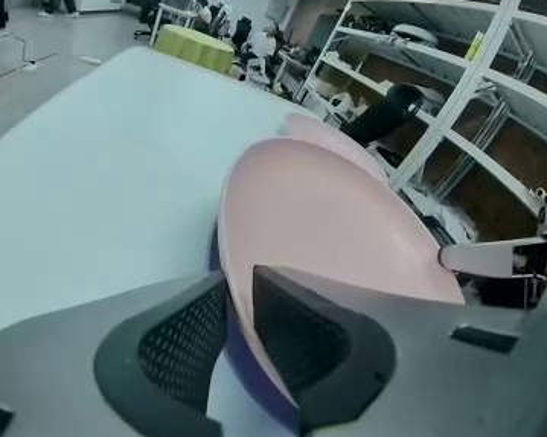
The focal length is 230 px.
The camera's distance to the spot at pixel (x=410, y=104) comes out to 1.21 metres.
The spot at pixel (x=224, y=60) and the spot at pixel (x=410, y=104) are 1.33 metres apart.
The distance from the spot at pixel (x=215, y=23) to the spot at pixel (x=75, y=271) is 5.85 metres.
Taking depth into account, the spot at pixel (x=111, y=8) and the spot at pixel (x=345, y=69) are 6.30 metres apart.
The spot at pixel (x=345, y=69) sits 2.04 metres from the camera.
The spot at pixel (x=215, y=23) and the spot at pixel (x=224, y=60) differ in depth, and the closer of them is the spot at pixel (x=224, y=60).
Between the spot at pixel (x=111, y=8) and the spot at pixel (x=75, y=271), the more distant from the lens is the spot at pixel (x=111, y=8).
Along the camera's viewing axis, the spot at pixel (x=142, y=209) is 0.18 metres out.
